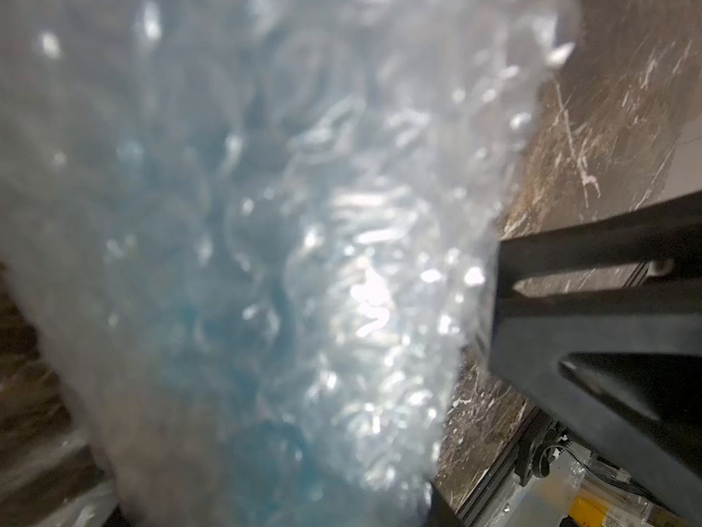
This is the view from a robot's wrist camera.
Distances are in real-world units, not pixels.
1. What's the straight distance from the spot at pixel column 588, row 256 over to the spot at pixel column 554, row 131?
0.156 m
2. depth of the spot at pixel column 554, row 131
0.237 m
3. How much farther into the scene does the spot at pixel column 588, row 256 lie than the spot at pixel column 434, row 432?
0.036 m
